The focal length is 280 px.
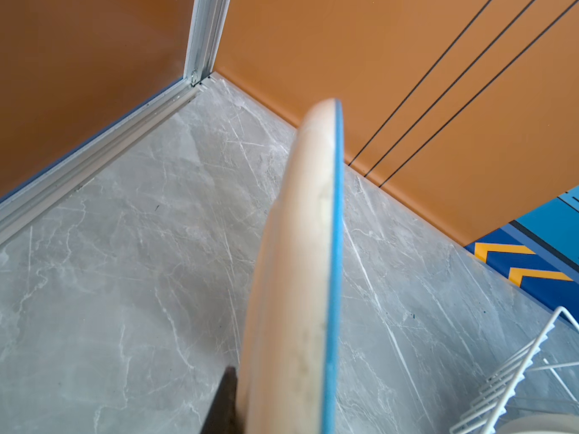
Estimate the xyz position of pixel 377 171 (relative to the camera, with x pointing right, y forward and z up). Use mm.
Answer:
(164, 572, 82)

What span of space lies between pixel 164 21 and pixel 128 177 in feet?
0.740

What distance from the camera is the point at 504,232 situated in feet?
1.853

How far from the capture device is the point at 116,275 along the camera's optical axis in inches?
10.68

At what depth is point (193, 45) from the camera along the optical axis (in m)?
0.487

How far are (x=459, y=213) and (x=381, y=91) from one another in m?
0.266

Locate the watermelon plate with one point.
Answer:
[297,300]

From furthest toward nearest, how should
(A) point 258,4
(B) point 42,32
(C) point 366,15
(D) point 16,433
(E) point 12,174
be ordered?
(A) point 258,4 → (C) point 366,15 → (E) point 12,174 → (B) point 42,32 → (D) point 16,433

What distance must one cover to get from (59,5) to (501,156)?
600 mm

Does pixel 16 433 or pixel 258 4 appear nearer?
pixel 16 433

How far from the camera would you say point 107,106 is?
1.198 feet

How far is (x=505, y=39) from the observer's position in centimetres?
39.8

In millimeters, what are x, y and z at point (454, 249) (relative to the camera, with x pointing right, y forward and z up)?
(297, 559, -56)

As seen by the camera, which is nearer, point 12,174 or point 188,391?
point 188,391

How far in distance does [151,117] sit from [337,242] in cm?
43.3

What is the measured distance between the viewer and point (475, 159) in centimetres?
50.2

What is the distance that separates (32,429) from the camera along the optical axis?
0.192 m

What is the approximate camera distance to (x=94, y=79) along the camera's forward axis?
12.68 inches
